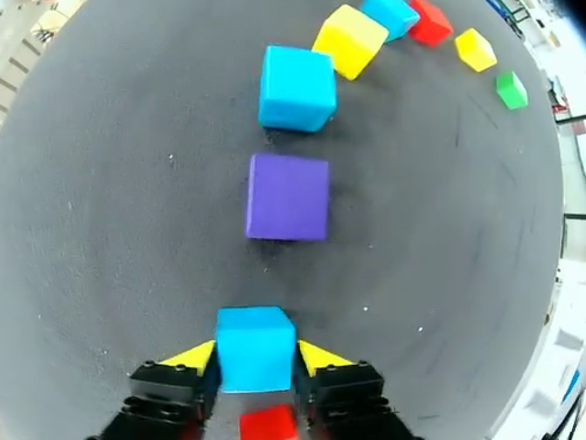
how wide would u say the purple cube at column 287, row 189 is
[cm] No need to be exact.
About 3 centimeters.
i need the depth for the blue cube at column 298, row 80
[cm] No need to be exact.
Its depth is about 8 centimeters.
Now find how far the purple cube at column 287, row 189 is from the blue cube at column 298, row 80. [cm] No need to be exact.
Somewhere around 5 centimeters.
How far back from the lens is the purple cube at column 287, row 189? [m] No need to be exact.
That's 0.08 meters.
